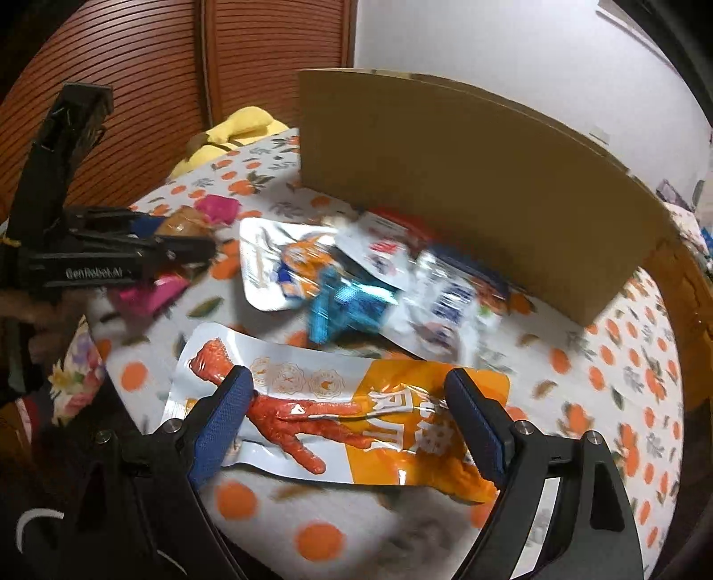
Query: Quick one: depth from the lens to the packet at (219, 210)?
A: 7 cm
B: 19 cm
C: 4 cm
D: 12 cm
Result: B: 19 cm
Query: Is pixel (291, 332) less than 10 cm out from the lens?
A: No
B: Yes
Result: A: No
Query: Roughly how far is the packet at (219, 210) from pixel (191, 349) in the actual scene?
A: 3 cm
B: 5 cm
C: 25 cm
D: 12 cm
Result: D: 12 cm
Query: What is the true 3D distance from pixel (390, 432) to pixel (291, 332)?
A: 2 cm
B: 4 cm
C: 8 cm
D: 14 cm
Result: C: 8 cm
